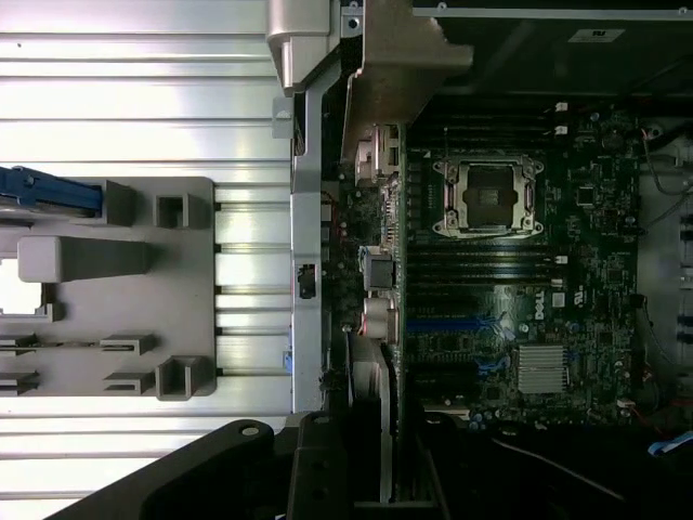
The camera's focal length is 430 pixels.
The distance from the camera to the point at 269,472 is ninety-eight millimetres.
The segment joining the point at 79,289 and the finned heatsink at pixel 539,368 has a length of four hundred thirty-seven millimetres.
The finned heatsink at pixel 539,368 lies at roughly three hundred ninety-one millimetres from the camera.
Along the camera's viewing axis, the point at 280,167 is four hundred three millimetres out.
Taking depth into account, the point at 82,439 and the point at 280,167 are three hundred twenty-eight millimetres apart.
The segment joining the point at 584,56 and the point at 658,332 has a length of two hundred seventy-five millimetres.
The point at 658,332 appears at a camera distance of four hundred thirteen millimetres.
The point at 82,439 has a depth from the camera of four hundred twelve millimetres.
